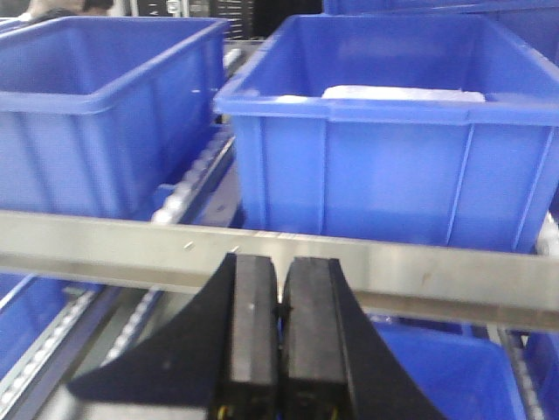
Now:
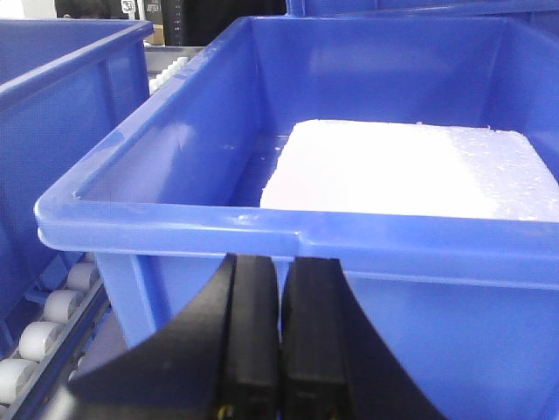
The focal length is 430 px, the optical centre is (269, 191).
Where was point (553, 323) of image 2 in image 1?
[435, 158]
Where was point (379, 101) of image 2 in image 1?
[388, 76]
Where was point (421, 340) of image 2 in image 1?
[380, 169]
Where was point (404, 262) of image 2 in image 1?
[368, 122]
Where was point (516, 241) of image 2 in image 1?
[412, 115]
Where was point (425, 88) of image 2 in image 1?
[422, 67]
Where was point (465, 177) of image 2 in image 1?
hidden
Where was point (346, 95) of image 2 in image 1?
[365, 71]
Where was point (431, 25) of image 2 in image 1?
[426, 22]
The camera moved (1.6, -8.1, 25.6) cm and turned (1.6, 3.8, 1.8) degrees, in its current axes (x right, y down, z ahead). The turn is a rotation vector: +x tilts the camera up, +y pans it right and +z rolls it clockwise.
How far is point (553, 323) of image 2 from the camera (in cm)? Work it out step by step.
In image 1: (435, 158)
Lens distortion: small
With the camera's turn undone = (435, 158) rotated by (-1.6, -3.8, -1.8) degrees = (402, 166)
Shift in y = 166 - 323 = -157 px
Pixels from centre = 166 - 191 = -25 px
Depth = (focal length · move down - pixels from centre · move ahead) / shift = (430 · (-8.1) - (-25) · 25.6) / (-157) = (-3483 - (-640)) / (-157) = -2843 / (-157) = 18.1 cm
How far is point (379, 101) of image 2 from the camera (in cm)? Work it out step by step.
In image 1: (388, 76)
Lens distortion: small
With the camera's turn undone = (388, 76) rotated by (-1.6, -3.8, -1.8) degrees = (354, 87)
Shift in x = 354 - 379 = -25 px
Pixels from centre = 354 - 269 = 85 px
Depth = (focal length · move right - pixels from centre · move ahead) / shift = (430 · 1.6 - 85 · 25.6) / (-25) = (688 - 2176) / (-25) = -1488 / (-25) = 59.5 cm
